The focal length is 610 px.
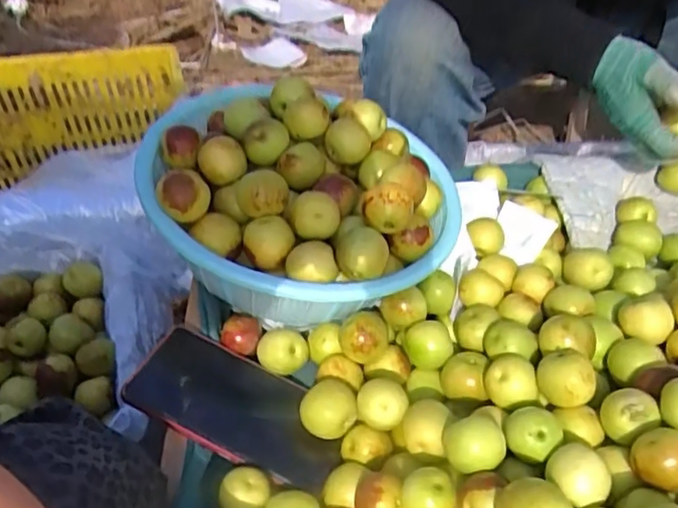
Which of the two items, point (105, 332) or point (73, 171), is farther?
point (73, 171)

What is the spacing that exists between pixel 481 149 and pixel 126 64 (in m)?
0.563

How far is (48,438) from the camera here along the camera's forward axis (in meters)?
0.345

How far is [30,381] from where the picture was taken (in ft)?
2.120

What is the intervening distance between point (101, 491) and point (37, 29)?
1.558 meters

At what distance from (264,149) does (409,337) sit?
0.626 ft

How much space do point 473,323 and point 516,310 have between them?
0.126ft

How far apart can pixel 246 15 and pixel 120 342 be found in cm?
121.4

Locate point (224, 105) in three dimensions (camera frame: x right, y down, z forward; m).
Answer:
(-0.102, -0.132, 0.545)

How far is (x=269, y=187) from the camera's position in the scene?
0.463 m

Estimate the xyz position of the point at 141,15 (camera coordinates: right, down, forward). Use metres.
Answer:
(-0.529, -0.639, 1.643)

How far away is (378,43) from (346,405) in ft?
1.279

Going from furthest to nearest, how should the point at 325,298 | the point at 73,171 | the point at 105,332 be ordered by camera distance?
the point at 73,171
the point at 105,332
the point at 325,298

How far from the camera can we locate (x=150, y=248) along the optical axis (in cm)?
71.9

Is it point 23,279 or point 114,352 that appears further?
point 23,279

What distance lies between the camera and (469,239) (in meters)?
0.546

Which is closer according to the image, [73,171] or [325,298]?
[325,298]

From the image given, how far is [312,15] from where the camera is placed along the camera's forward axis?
1691 mm

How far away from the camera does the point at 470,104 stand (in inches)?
27.69

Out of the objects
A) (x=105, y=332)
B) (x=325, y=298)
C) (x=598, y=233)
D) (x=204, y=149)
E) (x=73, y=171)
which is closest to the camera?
(x=325, y=298)

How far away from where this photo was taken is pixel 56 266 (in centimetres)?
71.2

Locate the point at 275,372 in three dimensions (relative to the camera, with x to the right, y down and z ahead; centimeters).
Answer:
(-5.1, 9.4, 48.7)

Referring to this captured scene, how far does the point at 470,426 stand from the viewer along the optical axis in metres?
0.385
